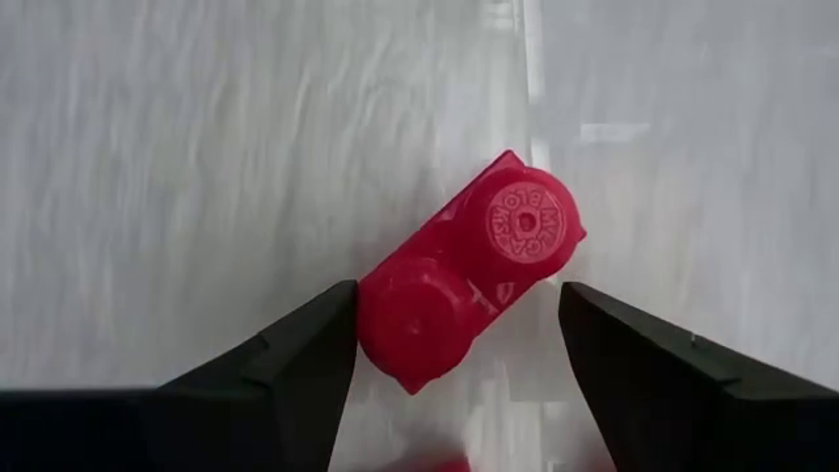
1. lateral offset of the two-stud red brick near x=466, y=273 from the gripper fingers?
0.001 meters to the right
